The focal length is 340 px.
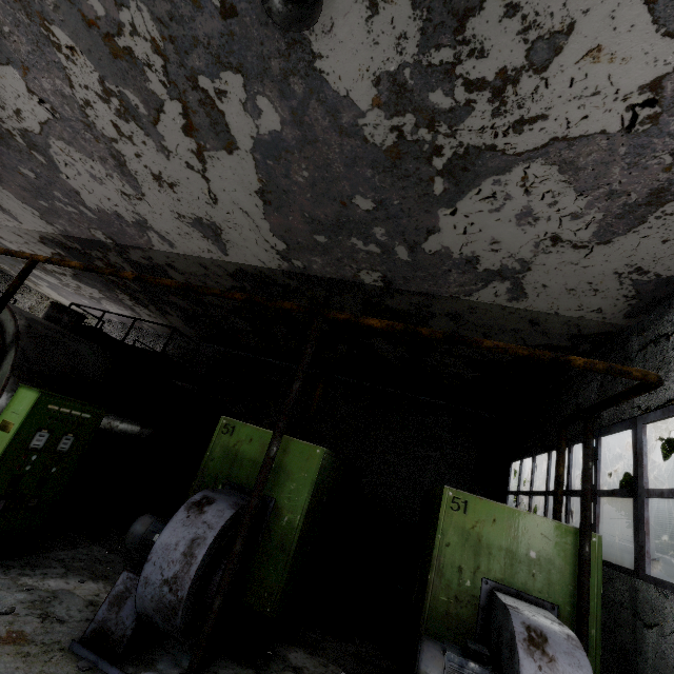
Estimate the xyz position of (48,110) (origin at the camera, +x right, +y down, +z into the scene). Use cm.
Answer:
(-512, -404, 599)

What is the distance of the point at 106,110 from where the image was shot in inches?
220

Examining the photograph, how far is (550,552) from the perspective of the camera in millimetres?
4484

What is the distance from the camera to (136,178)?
23.1ft

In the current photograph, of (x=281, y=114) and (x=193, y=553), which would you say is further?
(x=281, y=114)

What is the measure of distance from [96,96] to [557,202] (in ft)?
23.7

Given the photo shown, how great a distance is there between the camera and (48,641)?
3.87 meters

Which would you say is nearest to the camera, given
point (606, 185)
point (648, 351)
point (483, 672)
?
point (483, 672)

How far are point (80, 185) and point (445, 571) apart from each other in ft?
35.0

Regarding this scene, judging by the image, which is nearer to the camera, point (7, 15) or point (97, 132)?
point (7, 15)

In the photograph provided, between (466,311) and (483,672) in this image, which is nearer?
(483,672)

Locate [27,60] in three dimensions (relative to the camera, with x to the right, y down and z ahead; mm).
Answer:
(-4733, -4233, 5160)

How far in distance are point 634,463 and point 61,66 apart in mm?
11113

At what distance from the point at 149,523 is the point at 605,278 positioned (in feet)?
26.4

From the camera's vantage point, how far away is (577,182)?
14.2 ft

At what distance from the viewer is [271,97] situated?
4516 millimetres

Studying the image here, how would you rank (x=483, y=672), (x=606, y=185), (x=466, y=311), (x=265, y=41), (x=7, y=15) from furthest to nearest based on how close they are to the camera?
1. (x=466, y=311)
2. (x=7, y=15)
3. (x=606, y=185)
4. (x=265, y=41)
5. (x=483, y=672)

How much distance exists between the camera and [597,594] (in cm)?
423

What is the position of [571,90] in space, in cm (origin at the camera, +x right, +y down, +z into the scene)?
(241, -254, 346)

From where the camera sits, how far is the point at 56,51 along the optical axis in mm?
4863

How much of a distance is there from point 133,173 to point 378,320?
628cm

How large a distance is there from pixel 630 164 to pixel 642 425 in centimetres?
431

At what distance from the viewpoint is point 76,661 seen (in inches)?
146
